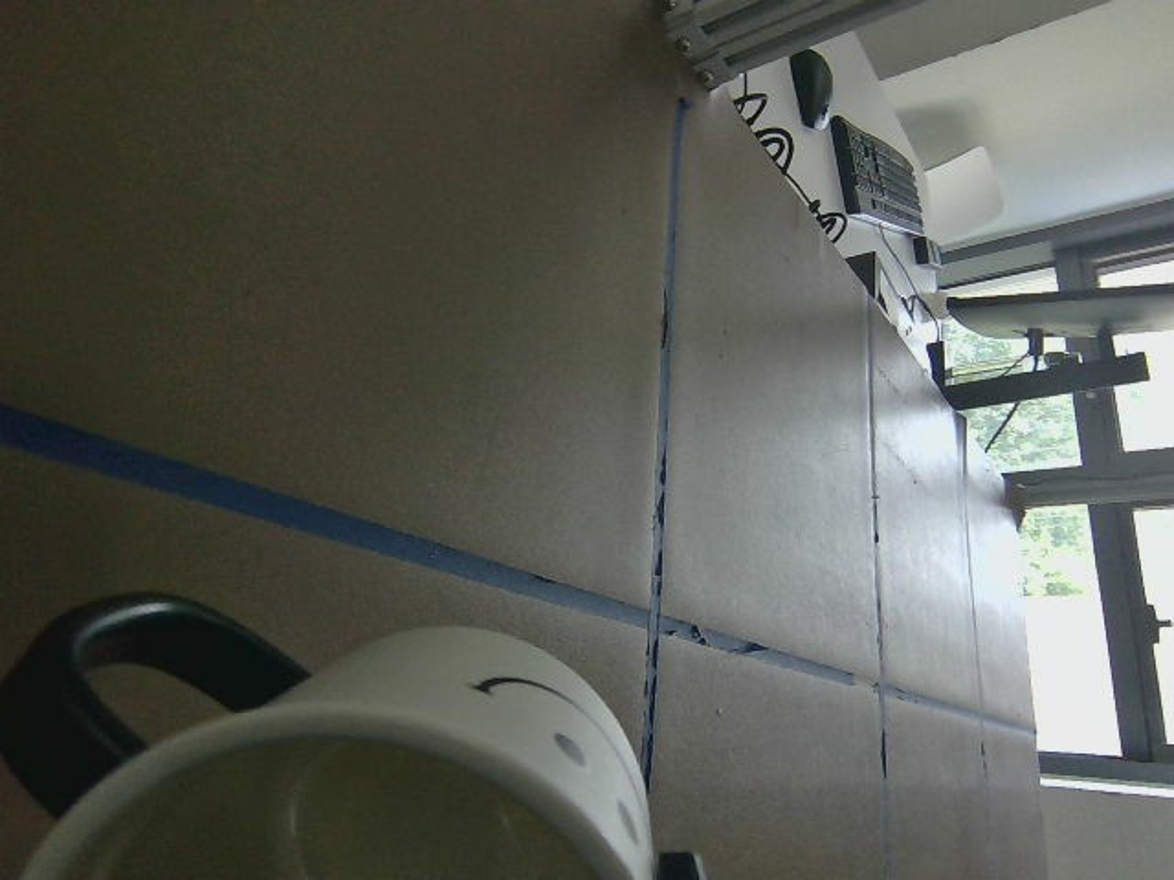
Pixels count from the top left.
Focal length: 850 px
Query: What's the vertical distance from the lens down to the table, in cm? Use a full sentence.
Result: The lens's height over the table is 23.7 centimetres.
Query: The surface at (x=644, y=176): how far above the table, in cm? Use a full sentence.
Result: The surface at (x=644, y=176) is 0.0 centimetres above the table.
